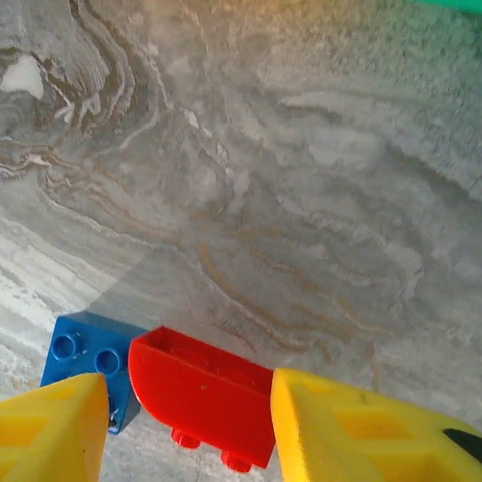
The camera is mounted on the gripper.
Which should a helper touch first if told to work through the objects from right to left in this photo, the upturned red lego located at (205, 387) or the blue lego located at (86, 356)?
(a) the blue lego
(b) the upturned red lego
(b) the upturned red lego
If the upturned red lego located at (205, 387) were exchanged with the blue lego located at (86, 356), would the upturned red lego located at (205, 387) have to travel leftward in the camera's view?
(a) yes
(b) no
(a) yes
